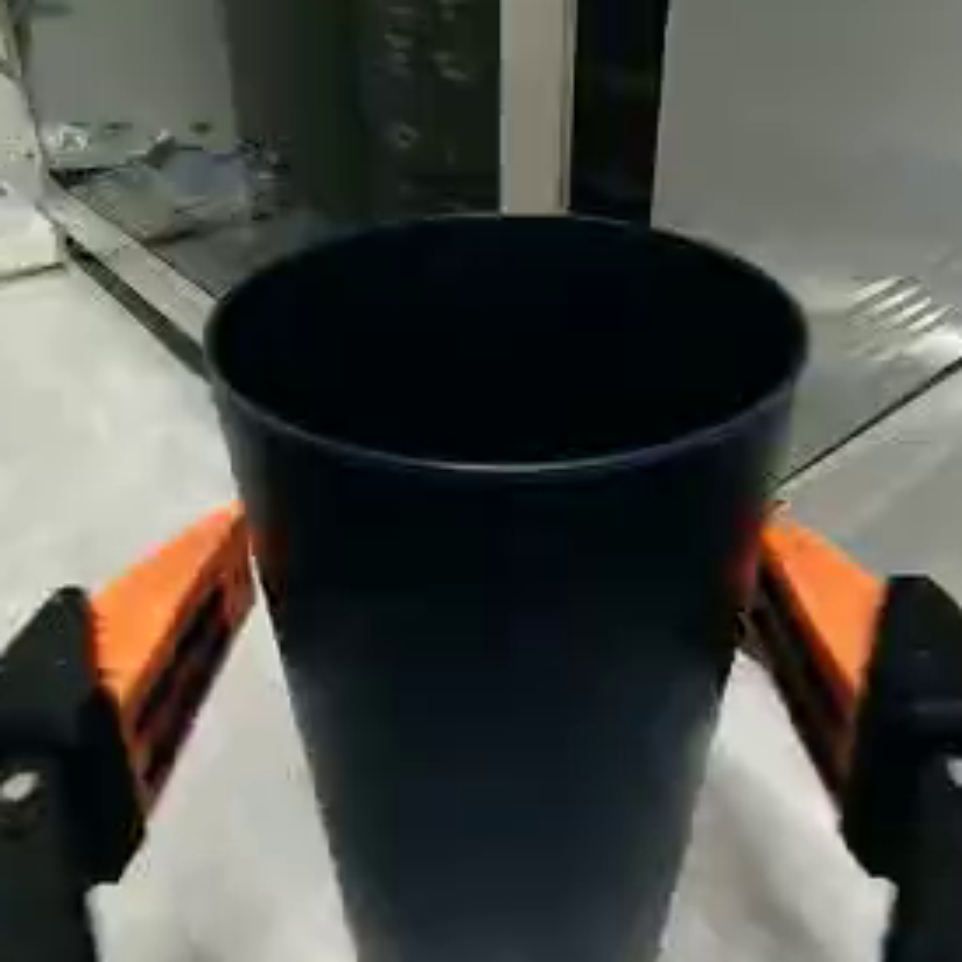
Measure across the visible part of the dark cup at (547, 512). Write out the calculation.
True size ≈ 14.5 cm
Edge pixels: (474, 219), (657, 952)
Apparent size = √((657 - 474)² + (952 - 219)²) = 755 px
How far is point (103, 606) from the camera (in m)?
0.145
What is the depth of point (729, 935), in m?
0.204
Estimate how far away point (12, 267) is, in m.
0.559
